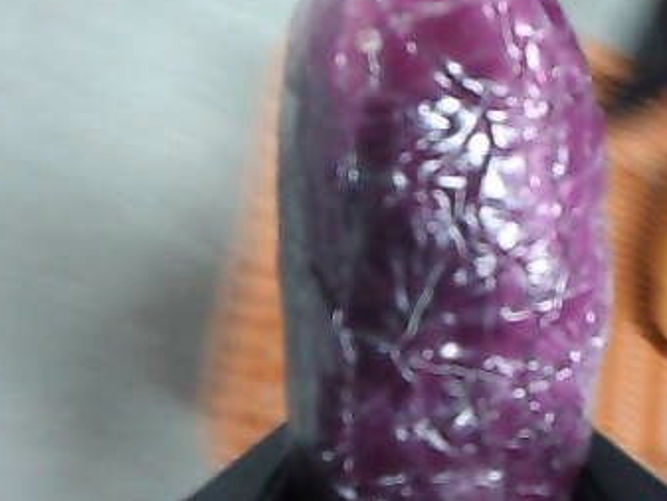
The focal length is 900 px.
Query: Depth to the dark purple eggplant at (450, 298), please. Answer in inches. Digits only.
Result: 3.3
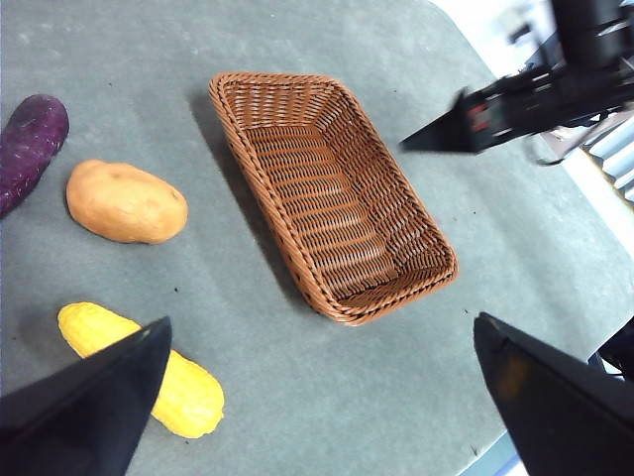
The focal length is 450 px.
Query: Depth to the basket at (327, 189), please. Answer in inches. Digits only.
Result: 21.0
